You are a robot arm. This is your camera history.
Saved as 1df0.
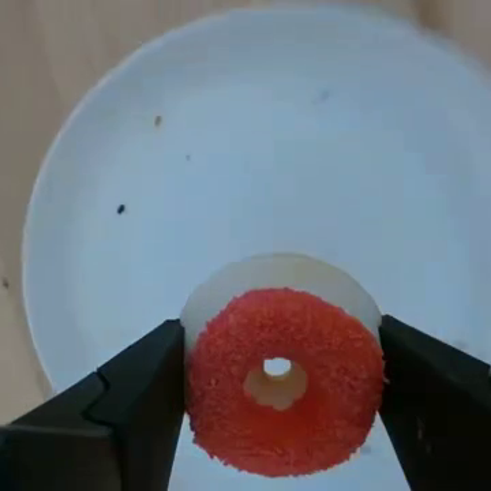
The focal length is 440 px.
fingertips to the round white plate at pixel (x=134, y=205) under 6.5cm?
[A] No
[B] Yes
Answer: [A]
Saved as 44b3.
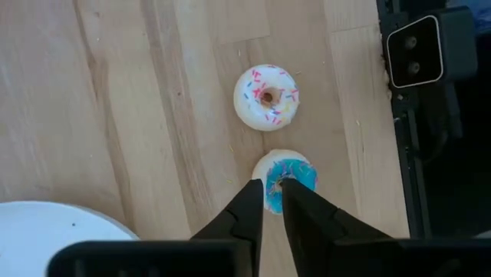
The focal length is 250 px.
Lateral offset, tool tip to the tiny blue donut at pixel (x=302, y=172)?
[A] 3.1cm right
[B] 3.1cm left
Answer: [A]
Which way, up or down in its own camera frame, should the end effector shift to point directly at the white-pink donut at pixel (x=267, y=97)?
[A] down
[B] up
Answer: [B]
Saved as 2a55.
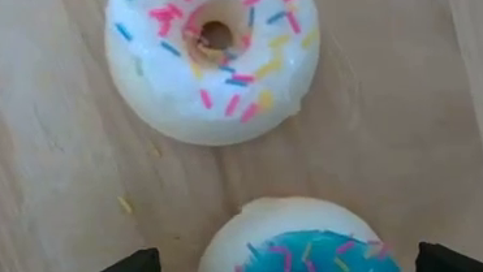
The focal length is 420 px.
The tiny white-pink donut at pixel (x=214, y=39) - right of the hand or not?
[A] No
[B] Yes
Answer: [A]
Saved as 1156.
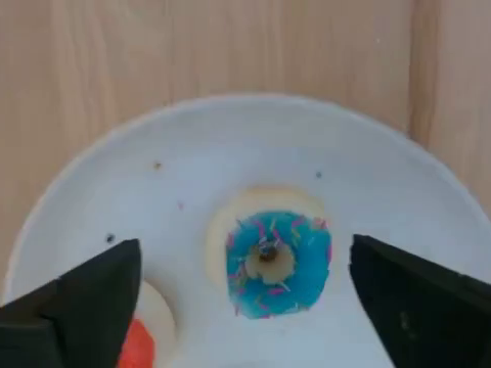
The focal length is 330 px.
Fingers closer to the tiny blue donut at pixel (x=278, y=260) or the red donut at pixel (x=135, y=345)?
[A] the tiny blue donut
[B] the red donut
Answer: [A]
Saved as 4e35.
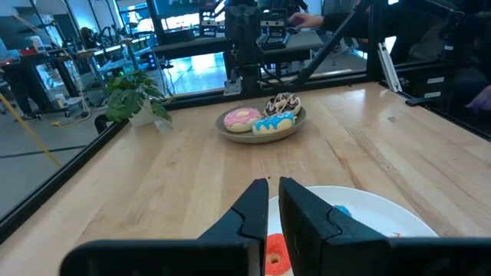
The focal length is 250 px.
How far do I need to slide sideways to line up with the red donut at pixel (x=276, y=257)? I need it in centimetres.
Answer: 1.6cm right.
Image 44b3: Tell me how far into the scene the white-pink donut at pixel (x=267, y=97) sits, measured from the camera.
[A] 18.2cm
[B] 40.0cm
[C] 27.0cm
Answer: [A]
